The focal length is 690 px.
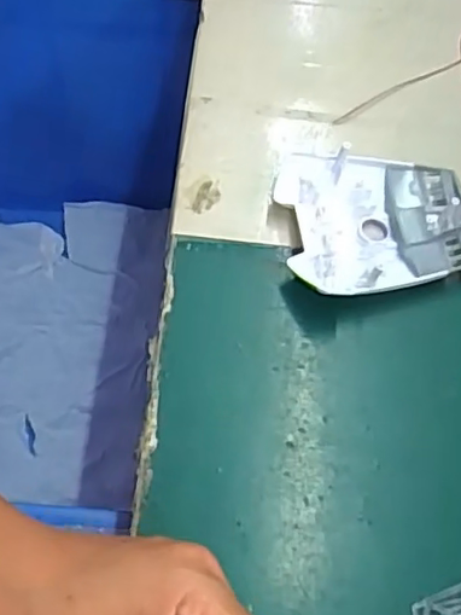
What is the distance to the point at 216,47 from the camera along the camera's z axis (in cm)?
48.7

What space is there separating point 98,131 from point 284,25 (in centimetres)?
32.5

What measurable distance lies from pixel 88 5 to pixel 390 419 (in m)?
0.468

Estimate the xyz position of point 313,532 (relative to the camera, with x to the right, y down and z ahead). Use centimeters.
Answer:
(3.9, 10.9, 33.5)

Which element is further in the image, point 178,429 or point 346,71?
point 346,71

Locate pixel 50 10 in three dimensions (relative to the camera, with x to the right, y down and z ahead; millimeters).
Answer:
(-166, -272, 628)

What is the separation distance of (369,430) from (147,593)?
18.0 centimetres

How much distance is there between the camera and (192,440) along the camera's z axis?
35.1 cm

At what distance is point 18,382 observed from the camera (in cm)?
76.6

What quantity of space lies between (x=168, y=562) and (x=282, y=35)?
39.3cm

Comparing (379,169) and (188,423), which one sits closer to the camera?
(188,423)

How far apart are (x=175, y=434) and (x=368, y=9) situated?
0.347 metres

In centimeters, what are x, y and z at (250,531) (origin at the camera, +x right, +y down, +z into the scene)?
(0.9, 10.8, 33.3)

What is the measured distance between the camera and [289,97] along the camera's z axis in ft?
1.518

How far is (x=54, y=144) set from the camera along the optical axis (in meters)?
0.786

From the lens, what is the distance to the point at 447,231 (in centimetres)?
41.1

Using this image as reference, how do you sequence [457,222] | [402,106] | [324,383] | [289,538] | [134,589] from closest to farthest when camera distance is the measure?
[134,589] → [289,538] → [324,383] → [457,222] → [402,106]

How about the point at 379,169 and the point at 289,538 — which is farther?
the point at 379,169

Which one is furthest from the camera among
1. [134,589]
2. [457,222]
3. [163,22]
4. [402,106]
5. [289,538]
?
[163,22]

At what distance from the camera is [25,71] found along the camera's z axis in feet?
2.296

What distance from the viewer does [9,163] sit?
2.655ft

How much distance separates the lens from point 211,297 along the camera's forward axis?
1.282 ft

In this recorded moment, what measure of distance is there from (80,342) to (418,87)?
0.477 meters
